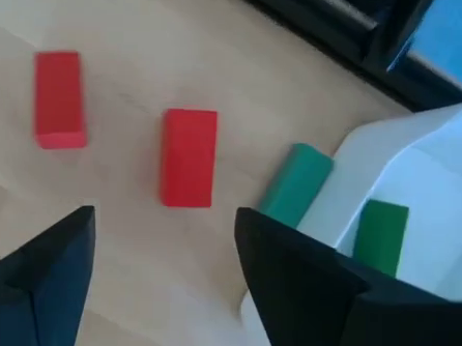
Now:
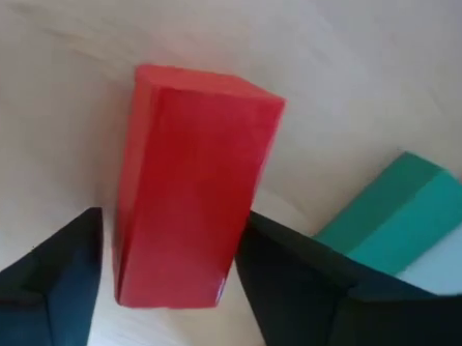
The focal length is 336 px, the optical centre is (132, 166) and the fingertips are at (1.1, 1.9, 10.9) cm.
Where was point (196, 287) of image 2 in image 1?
[201, 194]
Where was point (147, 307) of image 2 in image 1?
[176, 206]
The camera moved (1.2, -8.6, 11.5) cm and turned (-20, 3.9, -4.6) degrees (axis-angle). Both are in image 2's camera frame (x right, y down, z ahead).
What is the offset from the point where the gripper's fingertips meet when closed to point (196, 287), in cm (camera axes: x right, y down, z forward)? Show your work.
Same point in image 1: (201, 194)
Lens distortion: small
Corrected for the turn = (201, 194) rotated by (20, -3.9, 4.6) degrees = (181, 80)
Shift in y = 80 − 287 = -207 px
Pixels from centre = 80 − 166 = -86 px
Depth = (focal length × move down − pixels from centre × move ahead) ÷ shift = (336 × (-8.6) − (-86) × 11.5) ÷ (-207) = (-2889.6 − (-989)) ÷ (-207) = -1900.6 ÷ (-207) = 9.2 cm
Right of the camera = (x − centre x) × depth ÷ focal length = (196 − 132) × 9.2 ÷ 336 = 1.8 cm
Down from the camera = (y − centre y) × depth ÷ focal length = (287 − 166) × 9.2 ÷ 336 = 3.3 cm
Offset = (right, down, depth) − fingertips = (1.8, 3.3, 9.2) − (1.1, 1.9, 10.9) = (0.7, 1.4, -1.7) cm
Between the fingers? yes
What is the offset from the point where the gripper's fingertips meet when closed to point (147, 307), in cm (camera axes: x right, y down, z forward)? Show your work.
Same point in image 1: (176, 206)
Lens distortion: small
Corrected for the turn = (176, 206) rotated by (20, -3.9, 4.6) degrees = (155, 90)
Shift in y = 90 − 307 = -217 px
Pixels from centre = 90 − 166 = -76 px
Depth = (focal length × move down − pixels from centre × move ahead) ÷ shift = (336 × (-8.6) − (-76) × 11.5) ÷ (-217) = (-2889.6 − (-874)) ÷ (-217) = -2015.6 ÷ (-217) = 9.3 cm
Right of the camera = (x − centre x) × depth ÷ focal length = (147 − 132) × 9.3 ÷ 336 = 0.4 cm
Down from the camera = (y − centre y) × depth ÷ focal length = (307 − 166) × 9.3 ÷ 336 = 3.9 cm
Offset = (right, down, depth) − fingertips = (0.4, 3.9, 9.3) − (1.1, 1.9, 10.9) = (-0.7, 2.0, -1.6) cm
Between the fingers? maybe
